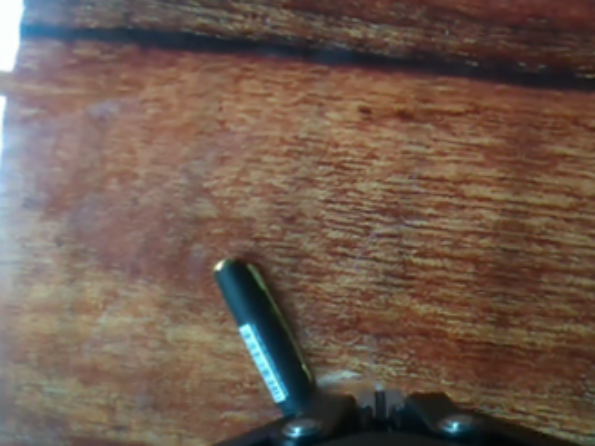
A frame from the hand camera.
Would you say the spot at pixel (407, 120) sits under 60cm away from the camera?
Yes.

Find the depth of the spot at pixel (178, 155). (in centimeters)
Approx. 31.2cm.

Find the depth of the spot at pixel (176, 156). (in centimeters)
Approx. 31.2cm.

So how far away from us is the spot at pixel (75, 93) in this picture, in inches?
Approx. 12.5in.

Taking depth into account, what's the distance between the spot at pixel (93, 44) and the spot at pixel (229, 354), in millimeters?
Approx. 126mm.

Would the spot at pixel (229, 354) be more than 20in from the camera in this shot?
No.

